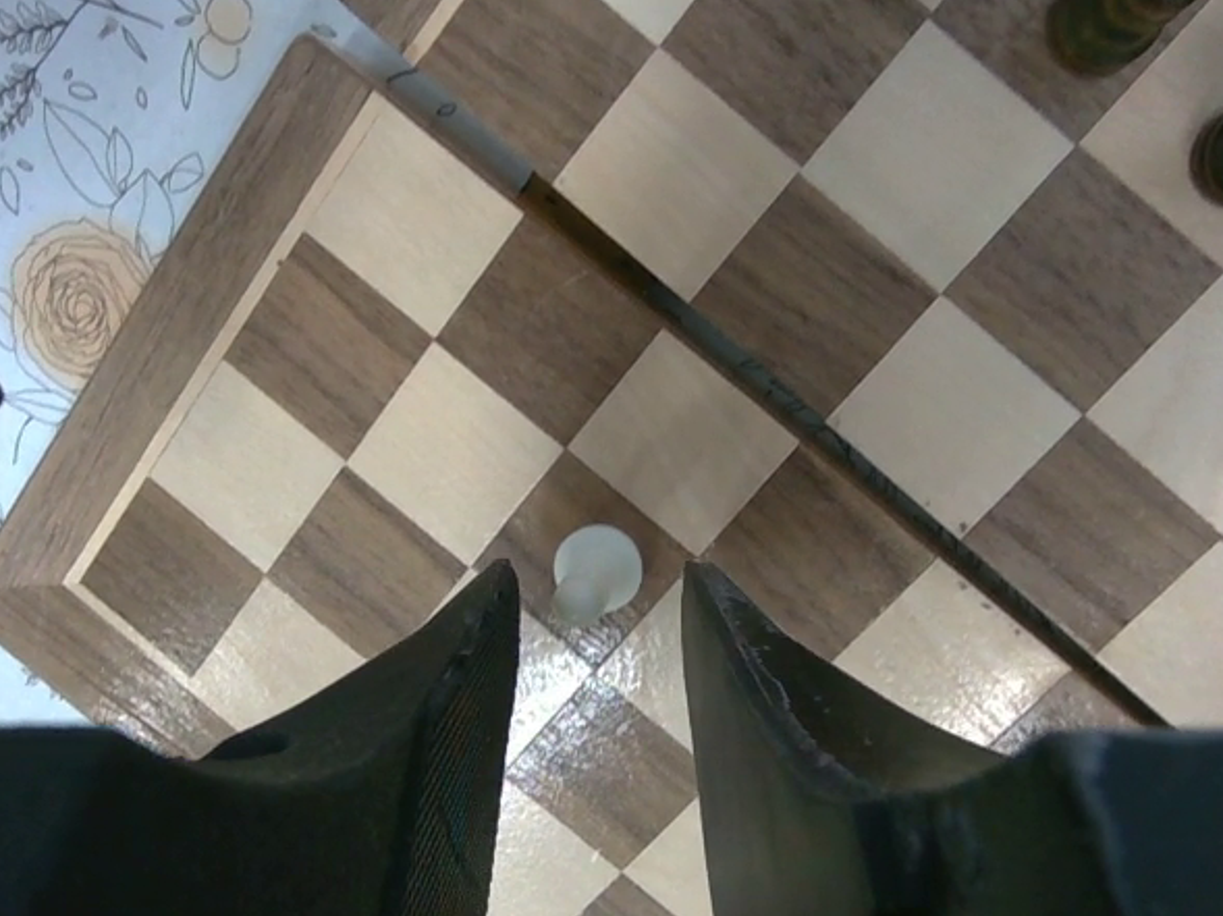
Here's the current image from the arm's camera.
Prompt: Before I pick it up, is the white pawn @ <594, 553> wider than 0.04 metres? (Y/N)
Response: N

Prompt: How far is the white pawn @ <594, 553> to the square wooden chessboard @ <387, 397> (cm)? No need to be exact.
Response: 5 centimetres

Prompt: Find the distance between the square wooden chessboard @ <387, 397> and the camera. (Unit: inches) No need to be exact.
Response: 7 inches

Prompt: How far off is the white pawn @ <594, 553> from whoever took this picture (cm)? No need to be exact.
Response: 16 centimetres

